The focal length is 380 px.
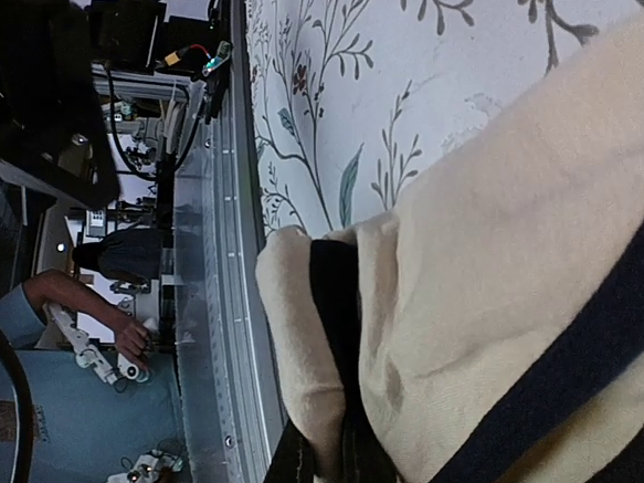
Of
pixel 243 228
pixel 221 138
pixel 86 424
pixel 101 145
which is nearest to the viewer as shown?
pixel 101 145

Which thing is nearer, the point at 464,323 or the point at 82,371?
the point at 464,323

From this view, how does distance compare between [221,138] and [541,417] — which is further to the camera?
[221,138]

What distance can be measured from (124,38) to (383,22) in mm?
325

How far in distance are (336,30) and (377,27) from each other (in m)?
0.032

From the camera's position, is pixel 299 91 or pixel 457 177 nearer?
pixel 457 177

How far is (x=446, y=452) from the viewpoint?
0.061 meters

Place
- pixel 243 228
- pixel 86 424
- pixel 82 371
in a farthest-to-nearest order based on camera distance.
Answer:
pixel 82 371 → pixel 86 424 → pixel 243 228

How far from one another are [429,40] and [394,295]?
67 mm

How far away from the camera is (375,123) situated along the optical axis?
111 mm

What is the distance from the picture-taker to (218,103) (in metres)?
0.346

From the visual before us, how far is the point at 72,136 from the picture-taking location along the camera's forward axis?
0.159 m

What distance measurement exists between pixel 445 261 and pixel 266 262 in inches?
1.87

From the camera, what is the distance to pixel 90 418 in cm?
73.2

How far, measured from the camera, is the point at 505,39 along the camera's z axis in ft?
0.218

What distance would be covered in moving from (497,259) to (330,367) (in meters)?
0.046

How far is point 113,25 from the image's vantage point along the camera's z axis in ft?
0.975

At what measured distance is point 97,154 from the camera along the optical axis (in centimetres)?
16.0

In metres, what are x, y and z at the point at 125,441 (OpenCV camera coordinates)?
(-0.479, 0.489, 0.746)

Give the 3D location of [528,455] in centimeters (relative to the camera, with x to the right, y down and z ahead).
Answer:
(3.5, 3.7, 5.1)

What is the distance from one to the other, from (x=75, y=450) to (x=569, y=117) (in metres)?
1.047

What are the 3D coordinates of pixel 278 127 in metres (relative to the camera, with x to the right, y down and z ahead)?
(-0.023, -0.059, 0.190)

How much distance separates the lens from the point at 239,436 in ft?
0.792
